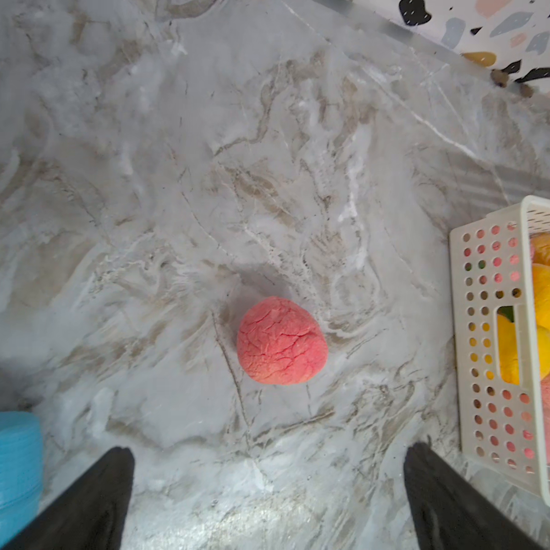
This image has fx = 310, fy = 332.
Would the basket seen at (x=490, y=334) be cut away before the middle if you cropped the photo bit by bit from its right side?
yes
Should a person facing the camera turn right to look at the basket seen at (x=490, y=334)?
no
